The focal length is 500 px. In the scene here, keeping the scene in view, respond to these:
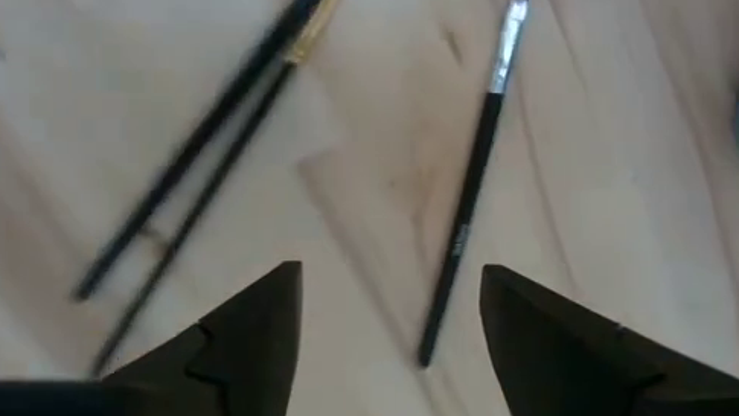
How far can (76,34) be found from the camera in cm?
14.2

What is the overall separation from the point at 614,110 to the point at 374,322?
0.377 ft

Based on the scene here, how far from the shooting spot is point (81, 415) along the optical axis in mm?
34

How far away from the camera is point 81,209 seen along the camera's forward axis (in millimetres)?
157

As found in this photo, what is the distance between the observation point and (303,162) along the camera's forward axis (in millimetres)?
164

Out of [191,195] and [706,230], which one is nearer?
[191,195]

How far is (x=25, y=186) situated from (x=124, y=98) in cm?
4.4

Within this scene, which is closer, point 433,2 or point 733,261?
point 433,2

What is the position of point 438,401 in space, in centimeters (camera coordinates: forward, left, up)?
(20.1, -2.7, -7.8)

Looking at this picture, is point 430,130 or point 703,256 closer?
point 430,130

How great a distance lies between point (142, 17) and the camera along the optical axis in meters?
0.144

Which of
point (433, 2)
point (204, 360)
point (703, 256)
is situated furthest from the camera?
point (703, 256)

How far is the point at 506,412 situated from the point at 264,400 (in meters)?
0.161

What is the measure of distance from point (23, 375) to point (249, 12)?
149 mm

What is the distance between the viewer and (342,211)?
171 mm

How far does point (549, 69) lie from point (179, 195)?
0.430ft

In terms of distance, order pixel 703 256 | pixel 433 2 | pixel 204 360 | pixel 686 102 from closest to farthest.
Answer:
pixel 204 360
pixel 433 2
pixel 686 102
pixel 703 256

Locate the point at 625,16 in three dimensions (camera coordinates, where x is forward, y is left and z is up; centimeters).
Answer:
(16.7, -8.5, 6.4)

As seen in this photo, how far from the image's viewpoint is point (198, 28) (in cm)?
14.7

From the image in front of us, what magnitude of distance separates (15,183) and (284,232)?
87 millimetres

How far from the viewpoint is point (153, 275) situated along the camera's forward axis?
0.548ft

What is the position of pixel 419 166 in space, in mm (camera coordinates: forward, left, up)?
(171, -17, 14)

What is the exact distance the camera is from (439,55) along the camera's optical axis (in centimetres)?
16.1
